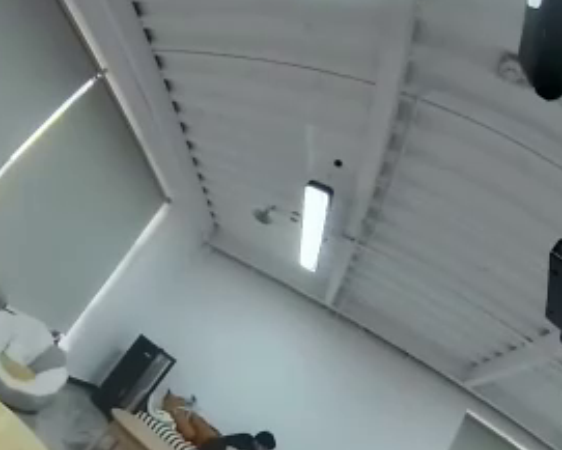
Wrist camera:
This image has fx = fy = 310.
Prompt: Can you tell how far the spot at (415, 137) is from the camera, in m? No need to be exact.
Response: Around 2.00 meters.

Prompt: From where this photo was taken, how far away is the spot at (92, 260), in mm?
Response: Around 2781 millimeters.

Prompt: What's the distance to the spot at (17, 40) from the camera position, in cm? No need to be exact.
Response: Around 160 centimeters.

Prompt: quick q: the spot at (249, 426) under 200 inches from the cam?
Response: Yep.

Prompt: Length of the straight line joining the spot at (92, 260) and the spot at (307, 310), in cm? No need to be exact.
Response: Around 259 centimeters.

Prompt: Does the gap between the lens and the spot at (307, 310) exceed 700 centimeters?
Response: Nope.

